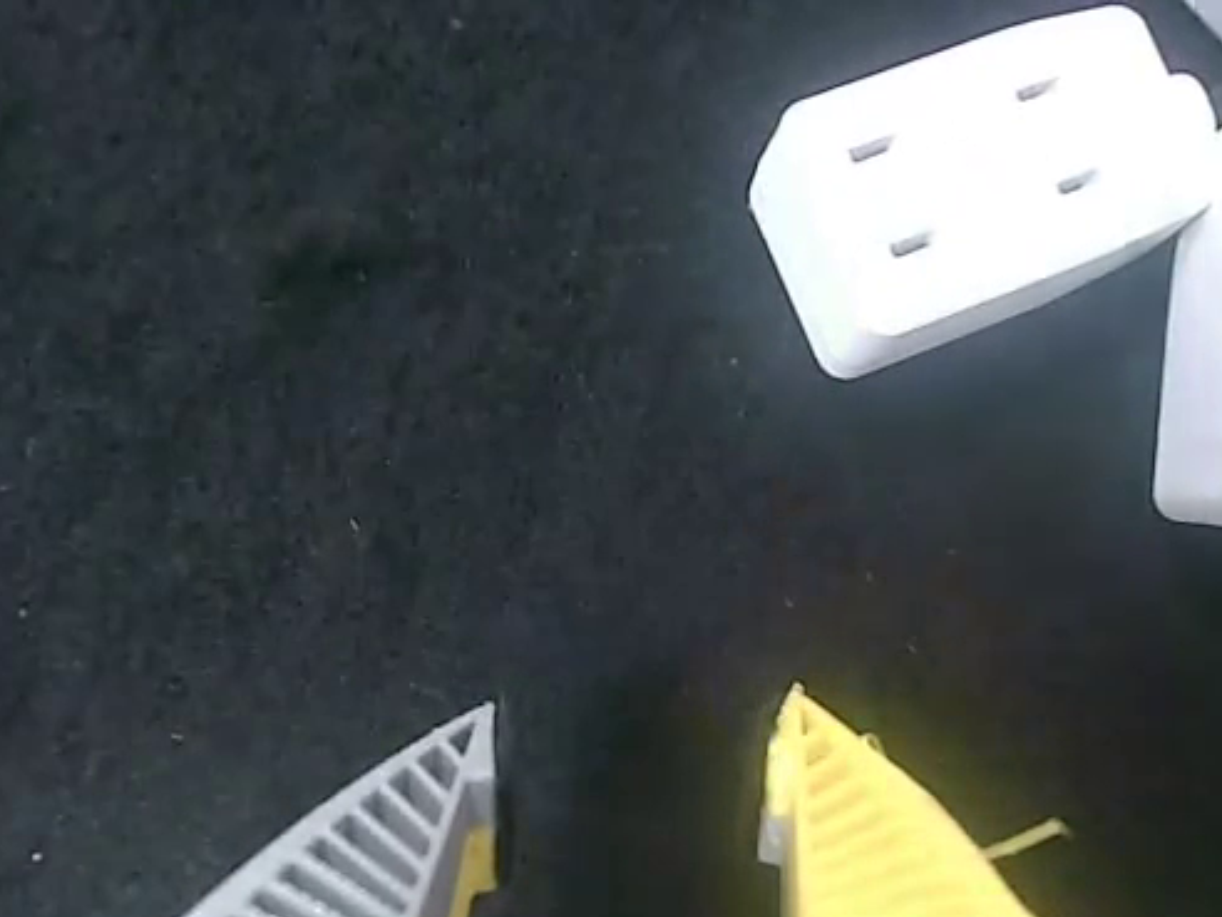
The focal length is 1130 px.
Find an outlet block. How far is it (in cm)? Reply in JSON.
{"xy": [984, 182], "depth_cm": 12.7}
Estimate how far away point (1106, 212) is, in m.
0.128
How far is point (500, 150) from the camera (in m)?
0.148
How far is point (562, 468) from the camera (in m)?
0.145
